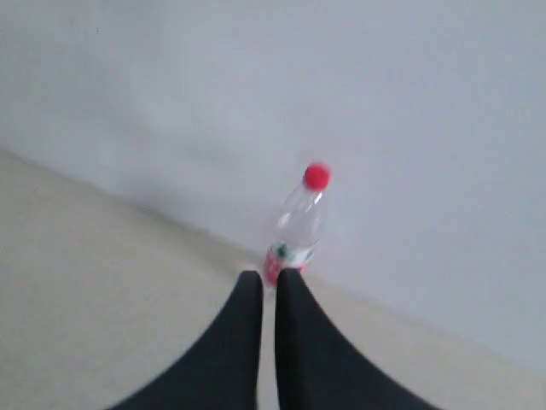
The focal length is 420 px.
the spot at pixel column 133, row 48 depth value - 58.4 cm
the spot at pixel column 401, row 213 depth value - 56.8 cm
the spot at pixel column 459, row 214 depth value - 53.8 cm
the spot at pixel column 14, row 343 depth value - 55.7 cm
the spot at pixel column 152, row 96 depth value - 61.5 cm
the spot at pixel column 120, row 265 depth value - 67.7 cm
